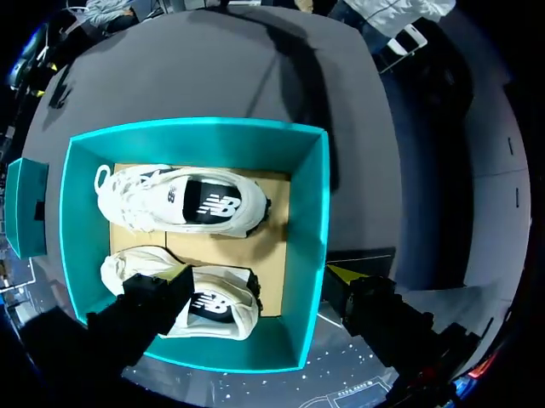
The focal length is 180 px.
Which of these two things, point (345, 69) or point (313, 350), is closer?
point (313, 350)

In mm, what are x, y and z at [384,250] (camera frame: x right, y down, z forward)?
(267, 107, 329)

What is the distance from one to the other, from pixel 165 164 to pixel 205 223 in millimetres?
141

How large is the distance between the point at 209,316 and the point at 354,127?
0.449 meters

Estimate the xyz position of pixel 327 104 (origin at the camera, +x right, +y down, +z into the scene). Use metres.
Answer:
(0.134, -0.210, 0.330)

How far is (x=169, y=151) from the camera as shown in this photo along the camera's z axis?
0.227 m

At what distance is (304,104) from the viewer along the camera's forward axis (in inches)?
12.77

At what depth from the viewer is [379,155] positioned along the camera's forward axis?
338 mm

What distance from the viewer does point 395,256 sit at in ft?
1.089

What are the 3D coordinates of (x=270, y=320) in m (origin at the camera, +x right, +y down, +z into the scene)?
(0.010, 0.213, 0.277)

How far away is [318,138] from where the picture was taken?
18.0cm

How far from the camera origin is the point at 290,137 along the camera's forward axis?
18.5 centimetres

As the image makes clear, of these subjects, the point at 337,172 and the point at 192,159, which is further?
the point at 337,172

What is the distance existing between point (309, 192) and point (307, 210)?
2.2 centimetres

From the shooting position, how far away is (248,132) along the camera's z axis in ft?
0.585

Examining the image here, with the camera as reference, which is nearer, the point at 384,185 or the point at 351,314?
the point at 351,314

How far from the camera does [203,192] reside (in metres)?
0.244

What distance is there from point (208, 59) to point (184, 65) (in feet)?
0.195

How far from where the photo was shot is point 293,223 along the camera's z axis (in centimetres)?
26.9

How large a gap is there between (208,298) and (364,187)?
0.347 meters

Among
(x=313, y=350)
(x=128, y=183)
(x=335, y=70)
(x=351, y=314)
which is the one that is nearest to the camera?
(x=351, y=314)

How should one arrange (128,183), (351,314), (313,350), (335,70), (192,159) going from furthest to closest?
(335,70) > (313,350) > (192,159) > (128,183) > (351,314)

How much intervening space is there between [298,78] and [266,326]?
500 millimetres
